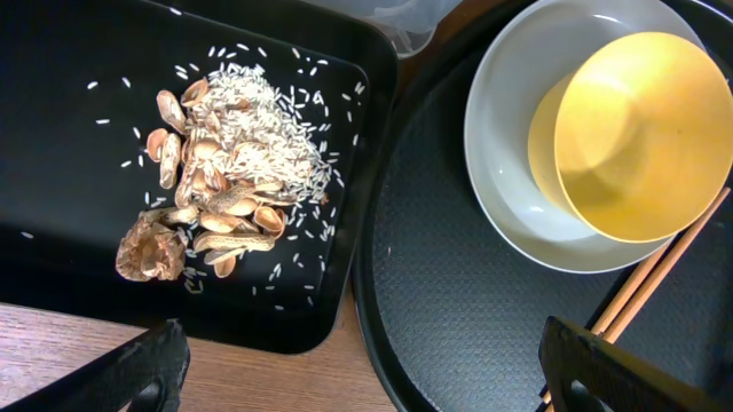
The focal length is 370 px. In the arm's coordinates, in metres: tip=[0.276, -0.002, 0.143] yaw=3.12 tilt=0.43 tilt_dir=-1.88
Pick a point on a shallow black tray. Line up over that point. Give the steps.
Shallow black tray: pixel (69, 172)
Where the gripper would land: (336, 248)
Offset right in the picture ≈ -0.159 m
Offset up in the picture ≈ 0.046 m
Picture right, in the arm's axes = (cos(yaw), sin(yaw)) = (cos(3.12), sin(3.12)) = (-1.000, 0.022)
Picture up, in the arm's axes = (-sin(yaw), cos(yaw)) = (-0.022, -1.000)
Move = offset right × picture right + offset up × picture up = -0.159 × (-1.000, 0.022) + 0.046 × (-0.022, -1.000) = (0.158, -0.049) m
Target = tip + move = (0.276, -0.002) + (0.158, -0.049) = (0.434, -0.051) m
Distance to move = √(0.158² + (-0.049)²) = 0.165 m
Lined up before moving (within 0.02 m)? 0.165 ≥ 0.02, so no
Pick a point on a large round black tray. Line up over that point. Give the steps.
Large round black tray: pixel (459, 321)
Where the gripper would land: (336, 248)
Offset right in the picture ≈ 0.088 m
Offset up in the picture ≈ -0.055 m
Picture right, in the arm's axes = (cos(yaw), sin(yaw)) = (cos(3.12), sin(3.12)) = (-1.000, 0.022)
Picture up, in the arm's axes = (-sin(yaw), cos(yaw)) = (-0.022, -1.000)
Move = offset right × picture right + offset up × picture up = 0.088 × (-1.000, 0.022) + (-0.055) × (-0.022, -1.000) = (-0.087, 0.057) m
Target = tip + move = (0.276, -0.002) + (-0.087, 0.057) = (0.189, 0.055) m
Distance to move = √((-0.087)² + 0.057²) = 0.104 m
Lined up before moving (within 0.02 m)? 0.104 ≥ 0.02, so no
